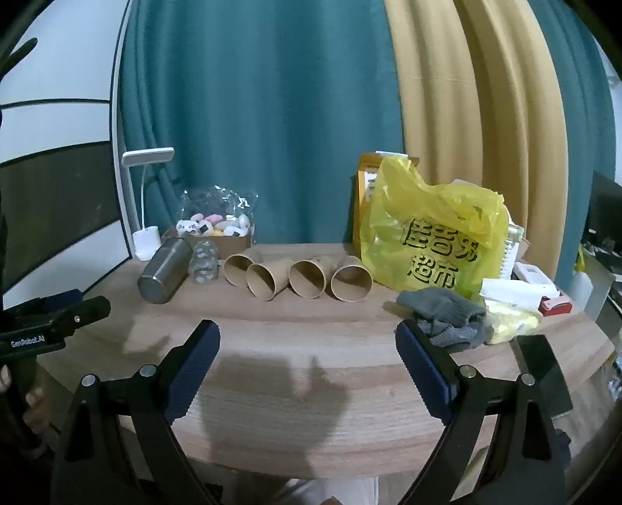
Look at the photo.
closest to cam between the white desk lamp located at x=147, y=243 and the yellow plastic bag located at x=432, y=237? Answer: yellow plastic bag
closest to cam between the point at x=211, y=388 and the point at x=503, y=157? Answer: point at x=211, y=388
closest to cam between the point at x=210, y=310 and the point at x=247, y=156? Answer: point at x=210, y=310
